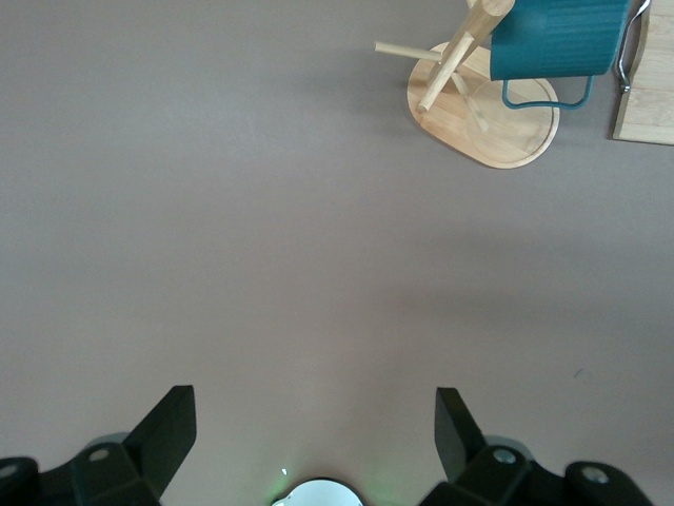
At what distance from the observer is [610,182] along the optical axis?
58.6 centimetres

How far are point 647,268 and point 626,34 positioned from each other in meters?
0.331

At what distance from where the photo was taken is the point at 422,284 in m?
0.634

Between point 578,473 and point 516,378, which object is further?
point 516,378

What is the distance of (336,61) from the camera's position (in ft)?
1.891

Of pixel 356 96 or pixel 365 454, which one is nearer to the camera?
pixel 356 96

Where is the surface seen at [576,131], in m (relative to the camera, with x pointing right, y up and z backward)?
(0.335, 0.179, -0.575)

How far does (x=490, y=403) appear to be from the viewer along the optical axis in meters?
0.668

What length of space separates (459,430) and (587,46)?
14.18 inches

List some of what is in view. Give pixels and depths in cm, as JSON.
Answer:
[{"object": "mug tree", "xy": [495, 132], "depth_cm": 57.5}, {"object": "cup", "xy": [553, 37], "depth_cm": 33.9}]

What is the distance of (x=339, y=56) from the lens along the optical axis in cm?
57.5

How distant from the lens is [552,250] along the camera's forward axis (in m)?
0.611

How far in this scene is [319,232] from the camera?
62.8 cm

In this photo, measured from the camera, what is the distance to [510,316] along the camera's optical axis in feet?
2.086

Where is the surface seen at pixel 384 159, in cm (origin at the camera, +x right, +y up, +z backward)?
(6.5, 14.4, -60.0)

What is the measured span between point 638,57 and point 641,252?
27.2 centimetres

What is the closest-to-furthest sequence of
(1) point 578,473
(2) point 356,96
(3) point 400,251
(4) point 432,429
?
(1) point 578,473, (2) point 356,96, (3) point 400,251, (4) point 432,429

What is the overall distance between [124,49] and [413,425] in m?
0.738
